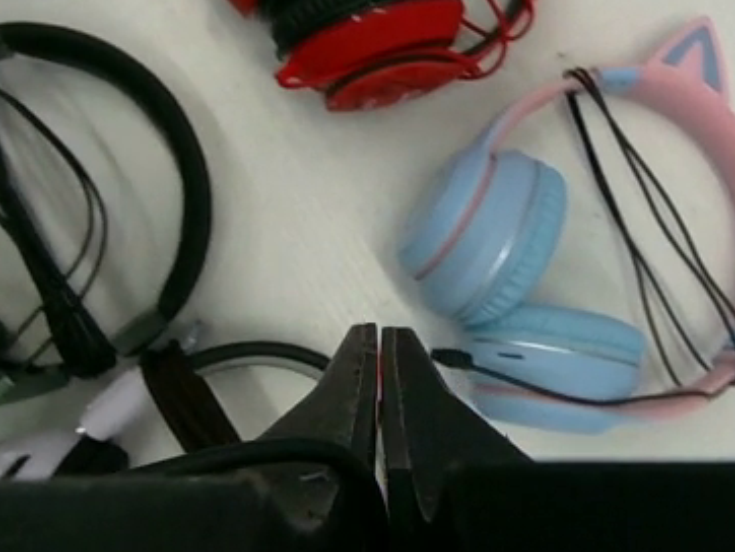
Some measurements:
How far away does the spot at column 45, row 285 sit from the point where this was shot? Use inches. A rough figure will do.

14 in

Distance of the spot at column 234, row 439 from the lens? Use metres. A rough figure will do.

0.35 m

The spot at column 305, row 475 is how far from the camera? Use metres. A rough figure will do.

0.08 m

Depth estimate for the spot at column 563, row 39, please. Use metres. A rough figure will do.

0.42 m

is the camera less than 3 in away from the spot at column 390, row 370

no

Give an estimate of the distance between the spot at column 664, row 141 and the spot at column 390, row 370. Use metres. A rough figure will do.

0.36 m

